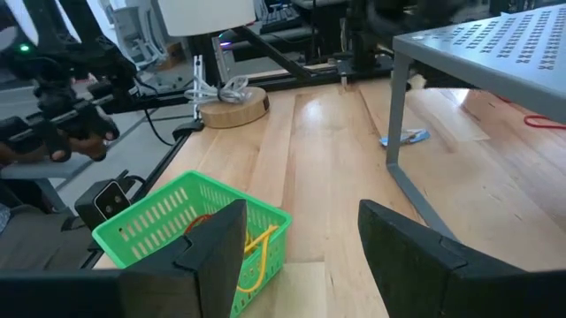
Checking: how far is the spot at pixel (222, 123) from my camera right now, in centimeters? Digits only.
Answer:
54.6
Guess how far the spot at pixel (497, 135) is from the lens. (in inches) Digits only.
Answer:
15.0
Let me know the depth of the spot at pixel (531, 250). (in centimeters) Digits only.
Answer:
23.3
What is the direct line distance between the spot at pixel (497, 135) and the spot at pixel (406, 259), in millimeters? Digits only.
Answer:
401
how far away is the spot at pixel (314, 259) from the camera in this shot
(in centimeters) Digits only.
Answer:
26.4
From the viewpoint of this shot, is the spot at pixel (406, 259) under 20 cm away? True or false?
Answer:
True
